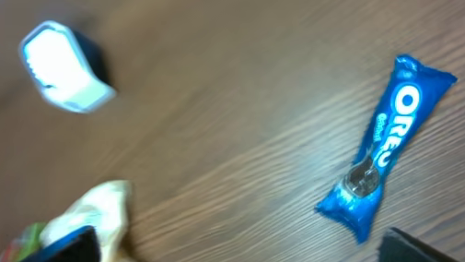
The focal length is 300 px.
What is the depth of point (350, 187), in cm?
30.4
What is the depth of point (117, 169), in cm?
48.1
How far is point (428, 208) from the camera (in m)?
0.30
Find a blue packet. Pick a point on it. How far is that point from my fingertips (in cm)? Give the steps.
Where the fingertips would meet: at (237, 243), depth ≈ 9.5 cm
Blue packet: at (419, 84), depth ≈ 29.0 cm
Forward = object depth − fingertip depth = 29.0 − 9.5 = 19.5 cm
Right of the fingertips ≈ 17.8 cm
Down from the fingertips ≈ -8.3 cm
Straight-line distance = √(forward² + right² + down²) = √(19.5² + 17.8² + (-8.3)²) = 27.7 cm
